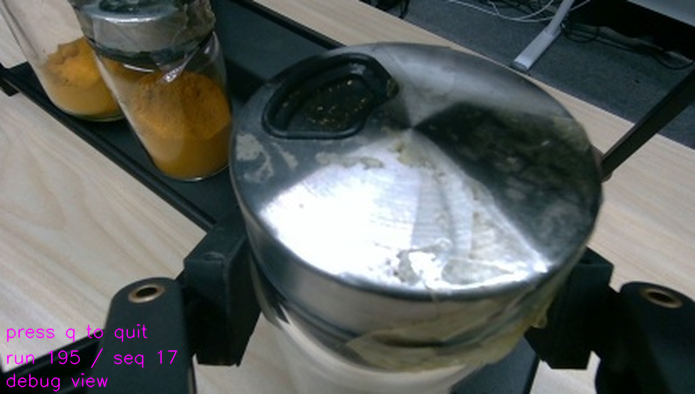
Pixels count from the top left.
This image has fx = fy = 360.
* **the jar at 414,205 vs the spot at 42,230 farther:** The spot at 42,230.
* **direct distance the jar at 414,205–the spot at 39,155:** 28.5 cm.
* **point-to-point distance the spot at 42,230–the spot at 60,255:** 2.3 cm.
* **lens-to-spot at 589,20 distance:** 171.4 cm.
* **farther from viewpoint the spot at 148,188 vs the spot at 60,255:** The spot at 148,188.
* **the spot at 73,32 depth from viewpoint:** 19.7 cm.
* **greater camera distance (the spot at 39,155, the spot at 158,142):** The spot at 39,155.
